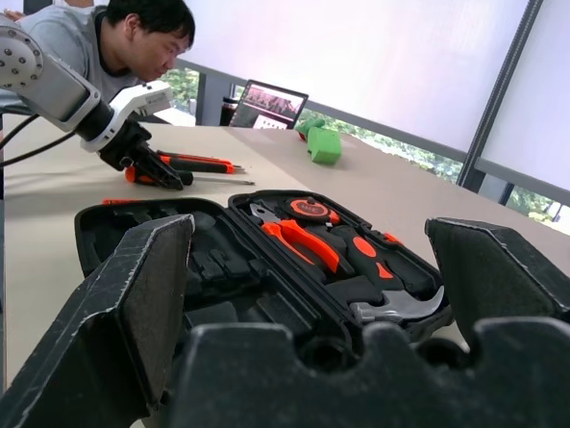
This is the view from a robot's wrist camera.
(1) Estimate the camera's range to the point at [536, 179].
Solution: 835 millimeters
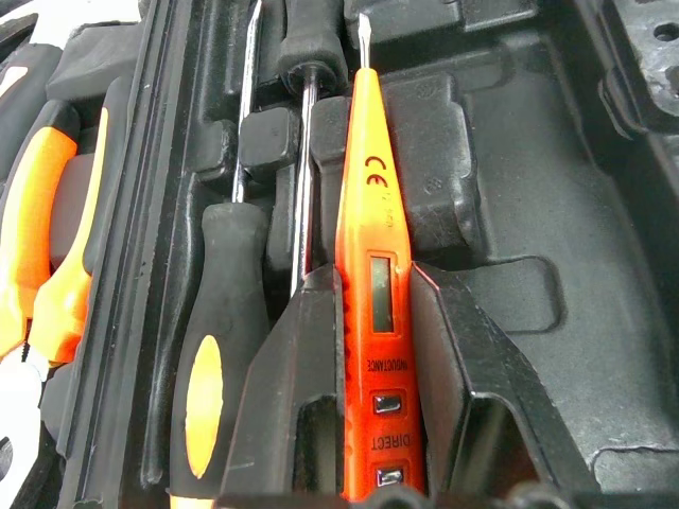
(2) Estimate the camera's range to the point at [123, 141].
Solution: 134 millimeters
